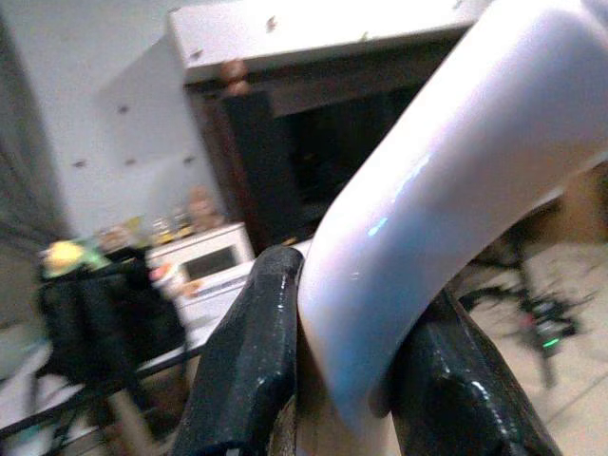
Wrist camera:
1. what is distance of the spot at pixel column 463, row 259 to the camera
62 millimeters
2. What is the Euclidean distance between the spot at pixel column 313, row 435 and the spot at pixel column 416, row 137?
56 millimeters
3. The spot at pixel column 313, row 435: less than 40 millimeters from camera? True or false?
false
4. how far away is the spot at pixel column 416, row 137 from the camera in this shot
61 millimeters
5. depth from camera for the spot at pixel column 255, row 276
72 millimeters
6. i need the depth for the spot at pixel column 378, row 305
62 millimeters
